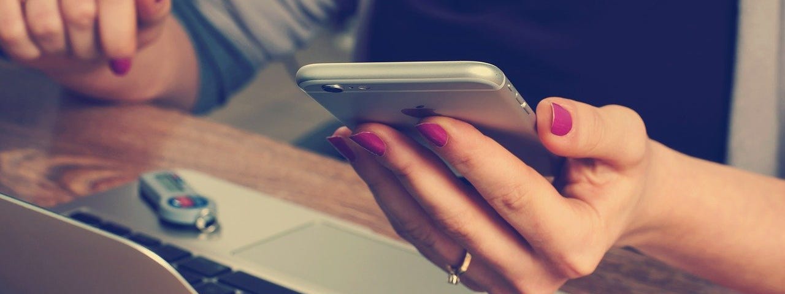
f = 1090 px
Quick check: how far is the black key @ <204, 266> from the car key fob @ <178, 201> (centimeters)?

5.1

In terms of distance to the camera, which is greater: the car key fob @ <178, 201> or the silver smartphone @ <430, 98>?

car key fob

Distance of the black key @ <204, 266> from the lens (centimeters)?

39.7

